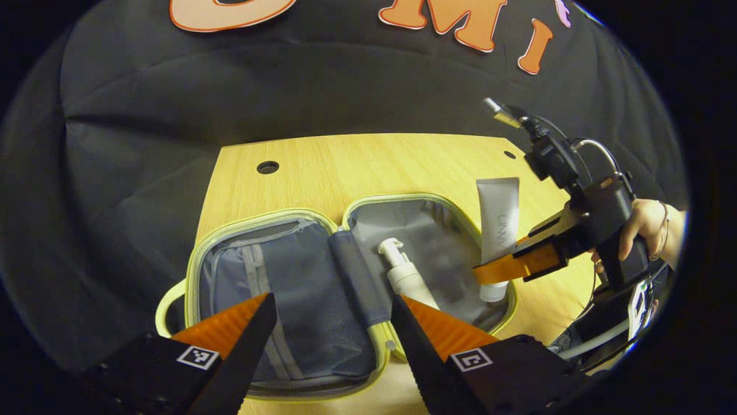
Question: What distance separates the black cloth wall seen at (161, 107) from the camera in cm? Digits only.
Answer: 35.1

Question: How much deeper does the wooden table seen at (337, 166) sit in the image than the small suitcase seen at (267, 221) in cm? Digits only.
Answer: 26.5

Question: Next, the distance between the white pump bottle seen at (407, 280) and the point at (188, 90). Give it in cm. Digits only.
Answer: 65.1

